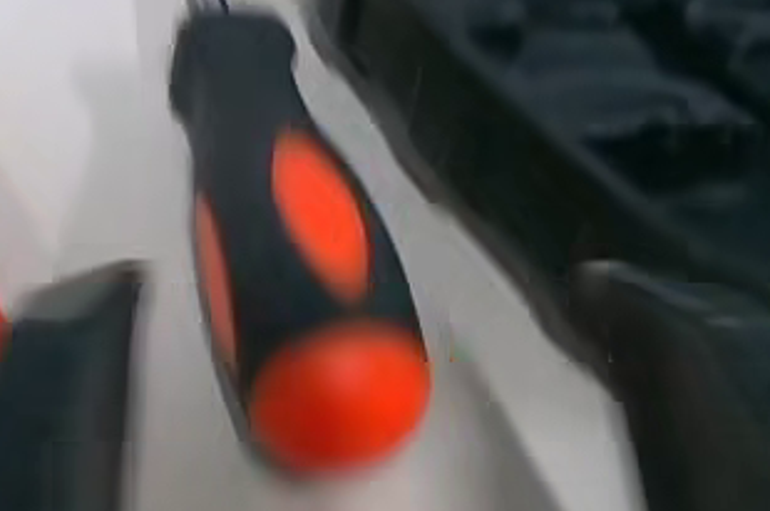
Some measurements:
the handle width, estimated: 2.6 cm
